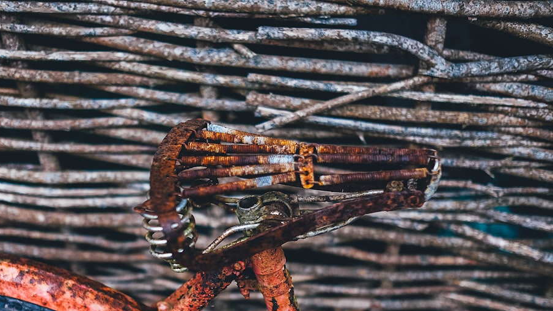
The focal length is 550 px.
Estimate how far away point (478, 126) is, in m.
0.71
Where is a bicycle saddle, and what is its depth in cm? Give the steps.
Location: (264, 166)
Edges: (134, 208), (438, 171)
Size in the image = √((438 - 134)² + (208 - 171)²) = 306 px
True size ≈ 27.4 cm
Depth = focal length · true size / size in the image = 550 · 27.4 / 306 = 49.2 cm
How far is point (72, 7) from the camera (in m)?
0.67
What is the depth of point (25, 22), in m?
0.70
